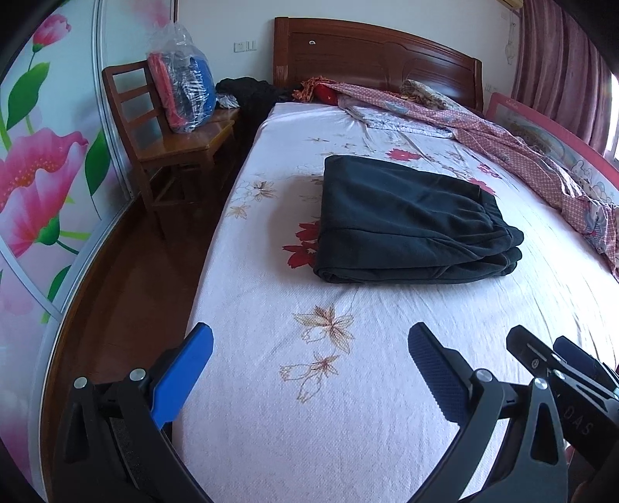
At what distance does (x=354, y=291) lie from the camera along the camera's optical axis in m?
0.259

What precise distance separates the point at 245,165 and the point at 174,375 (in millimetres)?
504

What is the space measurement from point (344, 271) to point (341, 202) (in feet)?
0.286

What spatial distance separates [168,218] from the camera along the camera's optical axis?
117.8 cm

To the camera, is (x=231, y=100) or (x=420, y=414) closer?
(x=420, y=414)

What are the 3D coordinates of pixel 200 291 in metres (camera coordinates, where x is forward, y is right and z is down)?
(0.253, -0.124, 0.037)

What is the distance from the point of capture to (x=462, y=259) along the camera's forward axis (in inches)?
9.31

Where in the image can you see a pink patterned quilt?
(522, 155)

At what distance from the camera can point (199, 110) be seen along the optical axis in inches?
34.32

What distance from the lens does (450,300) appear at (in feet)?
0.836

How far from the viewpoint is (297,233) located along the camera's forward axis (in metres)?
0.328

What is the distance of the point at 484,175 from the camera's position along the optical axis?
0.588 metres

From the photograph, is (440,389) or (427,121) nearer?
(440,389)

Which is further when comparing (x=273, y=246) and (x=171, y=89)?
(x=171, y=89)

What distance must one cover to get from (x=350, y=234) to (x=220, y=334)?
0.170 metres

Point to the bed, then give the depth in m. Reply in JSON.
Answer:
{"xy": [387, 387], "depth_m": 0.186}

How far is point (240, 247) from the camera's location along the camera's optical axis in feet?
0.999

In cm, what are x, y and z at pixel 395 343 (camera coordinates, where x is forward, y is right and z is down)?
(21.9, 8.7, 8.4)

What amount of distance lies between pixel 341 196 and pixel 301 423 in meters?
0.253
